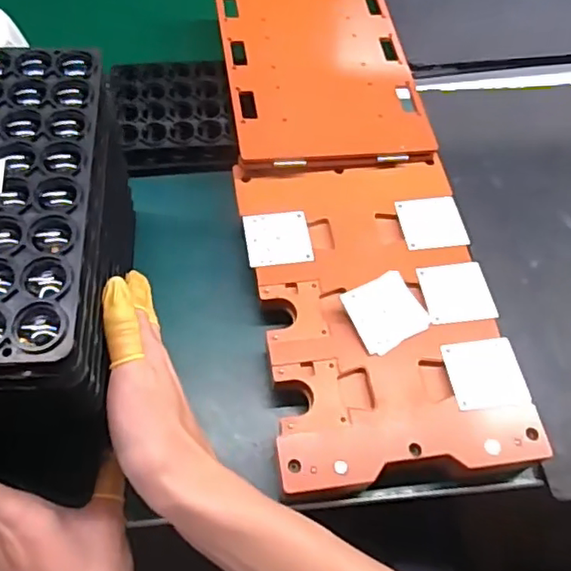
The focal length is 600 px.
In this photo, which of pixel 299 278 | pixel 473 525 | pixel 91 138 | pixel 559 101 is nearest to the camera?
pixel 91 138

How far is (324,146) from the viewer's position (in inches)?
18.59

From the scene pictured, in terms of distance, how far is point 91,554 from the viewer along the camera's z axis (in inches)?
13.70

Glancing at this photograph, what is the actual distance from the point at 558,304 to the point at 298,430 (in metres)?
0.228

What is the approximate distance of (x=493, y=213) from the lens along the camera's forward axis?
499 millimetres

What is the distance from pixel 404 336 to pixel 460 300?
5.1 centimetres

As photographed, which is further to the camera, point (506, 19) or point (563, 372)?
point (506, 19)

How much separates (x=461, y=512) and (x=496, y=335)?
0.491 meters

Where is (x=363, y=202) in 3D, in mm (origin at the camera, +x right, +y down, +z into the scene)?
(60, -66, 471)

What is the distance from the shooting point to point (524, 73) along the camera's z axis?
0.585m

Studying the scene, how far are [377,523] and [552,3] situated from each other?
653 mm

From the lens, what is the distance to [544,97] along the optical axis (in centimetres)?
58.2

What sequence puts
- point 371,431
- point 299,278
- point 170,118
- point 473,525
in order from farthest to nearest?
1. point 473,525
2. point 170,118
3. point 299,278
4. point 371,431

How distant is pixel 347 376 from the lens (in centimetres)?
40.6

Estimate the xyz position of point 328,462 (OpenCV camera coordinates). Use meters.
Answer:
(0.025, 0.107, 0.380)

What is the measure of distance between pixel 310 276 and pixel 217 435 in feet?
0.421

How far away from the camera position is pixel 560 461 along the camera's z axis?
1.380 ft

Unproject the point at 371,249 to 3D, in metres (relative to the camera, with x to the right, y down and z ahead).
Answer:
(0.063, -0.028, 0.452)

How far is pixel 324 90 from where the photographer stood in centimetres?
49.6

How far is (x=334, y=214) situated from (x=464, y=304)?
114 millimetres

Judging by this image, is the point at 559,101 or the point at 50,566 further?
the point at 559,101

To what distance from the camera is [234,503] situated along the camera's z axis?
1.052 feet
